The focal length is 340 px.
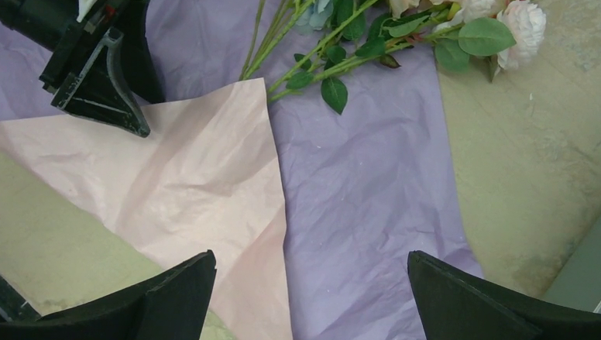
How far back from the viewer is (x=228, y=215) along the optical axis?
0.389 m

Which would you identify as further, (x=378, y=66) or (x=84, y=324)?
(x=378, y=66)

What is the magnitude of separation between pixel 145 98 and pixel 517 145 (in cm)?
42.7

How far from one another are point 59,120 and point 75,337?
0.449m

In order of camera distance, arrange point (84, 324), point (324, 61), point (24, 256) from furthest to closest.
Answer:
point (24, 256), point (324, 61), point (84, 324)

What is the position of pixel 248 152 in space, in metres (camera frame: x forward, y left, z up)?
(0.378, 0.057, 0.019)

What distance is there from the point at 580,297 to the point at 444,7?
0.997 feet

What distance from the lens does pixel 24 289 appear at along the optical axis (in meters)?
0.412

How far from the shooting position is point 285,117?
392mm

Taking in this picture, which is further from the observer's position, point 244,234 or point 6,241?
point 6,241

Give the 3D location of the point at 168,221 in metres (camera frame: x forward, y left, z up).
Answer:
(0.395, 0.152, -0.060)

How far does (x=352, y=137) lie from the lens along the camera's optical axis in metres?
0.381

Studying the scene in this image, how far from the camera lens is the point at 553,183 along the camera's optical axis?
35.1 cm

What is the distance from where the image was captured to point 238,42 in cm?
40.7

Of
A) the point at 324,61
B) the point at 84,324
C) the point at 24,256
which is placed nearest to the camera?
the point at 84,324

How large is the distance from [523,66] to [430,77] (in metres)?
0.108

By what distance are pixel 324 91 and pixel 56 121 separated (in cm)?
32.9

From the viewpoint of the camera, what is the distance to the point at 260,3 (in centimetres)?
40.9

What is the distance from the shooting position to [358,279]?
36.2 centimetres

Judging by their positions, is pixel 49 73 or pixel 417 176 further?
pixel 417 176

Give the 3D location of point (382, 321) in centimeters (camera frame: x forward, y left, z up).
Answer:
(35.1, -8.8, -16.1)

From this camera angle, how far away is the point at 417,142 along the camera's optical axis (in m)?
0.371

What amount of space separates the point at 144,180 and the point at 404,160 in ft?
0.993
